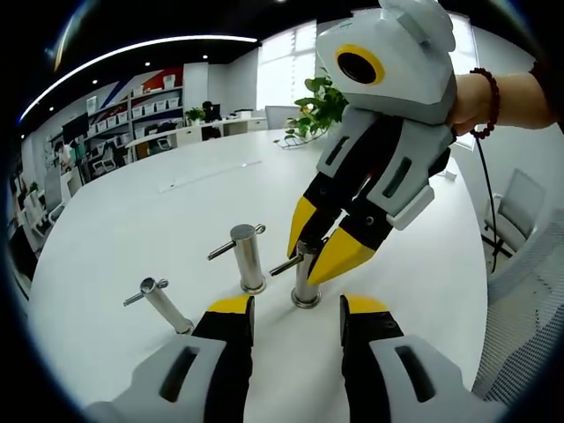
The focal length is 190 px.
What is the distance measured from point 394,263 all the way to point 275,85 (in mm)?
4227

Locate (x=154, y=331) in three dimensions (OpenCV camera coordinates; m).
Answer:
(-0.123, 0.104, 0.106)

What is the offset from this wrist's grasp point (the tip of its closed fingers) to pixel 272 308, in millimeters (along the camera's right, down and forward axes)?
(-21, 24, 32)

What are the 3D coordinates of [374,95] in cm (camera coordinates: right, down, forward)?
(4.6, -6.8, 8.4)

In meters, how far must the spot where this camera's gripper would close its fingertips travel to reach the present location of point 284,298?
0.046

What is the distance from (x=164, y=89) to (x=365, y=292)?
575.8cm

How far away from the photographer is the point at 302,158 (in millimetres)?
554

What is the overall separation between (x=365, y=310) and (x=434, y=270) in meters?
0.168

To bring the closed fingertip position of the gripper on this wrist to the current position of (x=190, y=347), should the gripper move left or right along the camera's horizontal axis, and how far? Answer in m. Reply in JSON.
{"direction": "left", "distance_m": 0.043}

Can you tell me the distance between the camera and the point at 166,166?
506 millimetres

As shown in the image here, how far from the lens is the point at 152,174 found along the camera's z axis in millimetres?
451

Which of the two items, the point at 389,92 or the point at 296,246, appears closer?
the point at 389,92

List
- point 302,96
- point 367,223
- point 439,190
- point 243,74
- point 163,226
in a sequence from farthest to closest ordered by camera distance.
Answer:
point 243,74
point 302,96
point 439,190
point 163,226
point 367,223

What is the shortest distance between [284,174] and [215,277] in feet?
0.993

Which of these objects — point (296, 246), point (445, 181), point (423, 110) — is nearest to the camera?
point (423, 110)

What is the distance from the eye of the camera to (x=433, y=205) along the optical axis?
326 millimetres

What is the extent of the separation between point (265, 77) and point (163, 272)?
458.3 cm

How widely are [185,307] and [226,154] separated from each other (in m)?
0.554

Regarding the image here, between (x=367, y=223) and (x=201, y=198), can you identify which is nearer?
(x=367, y=223)

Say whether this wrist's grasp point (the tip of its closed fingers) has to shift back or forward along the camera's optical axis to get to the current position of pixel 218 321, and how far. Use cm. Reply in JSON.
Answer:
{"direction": "back", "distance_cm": 4.2}

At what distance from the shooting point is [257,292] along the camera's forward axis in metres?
0.159

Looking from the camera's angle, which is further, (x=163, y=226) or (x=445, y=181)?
(x=445, y=181)

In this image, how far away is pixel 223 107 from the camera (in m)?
4.799

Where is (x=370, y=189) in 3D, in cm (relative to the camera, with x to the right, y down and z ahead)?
(4.5, -1.4, 10.2)

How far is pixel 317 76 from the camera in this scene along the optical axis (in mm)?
2409

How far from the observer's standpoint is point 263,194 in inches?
13.06

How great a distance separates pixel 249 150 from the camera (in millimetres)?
636
